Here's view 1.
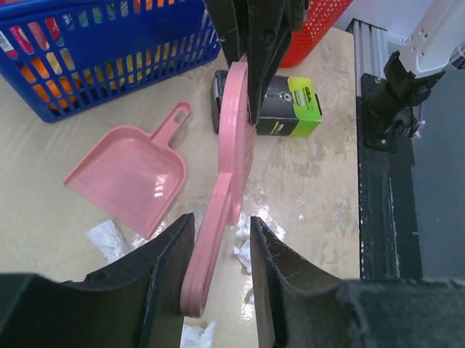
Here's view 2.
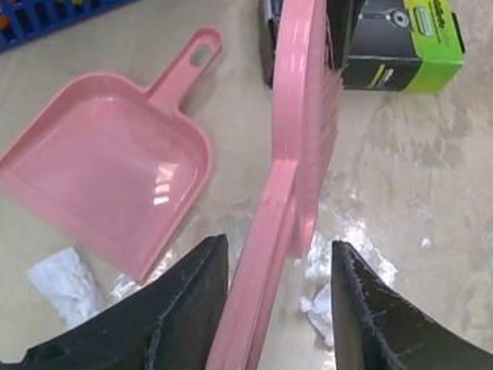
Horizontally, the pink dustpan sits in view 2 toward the left.
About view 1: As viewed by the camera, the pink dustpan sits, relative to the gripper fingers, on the left.
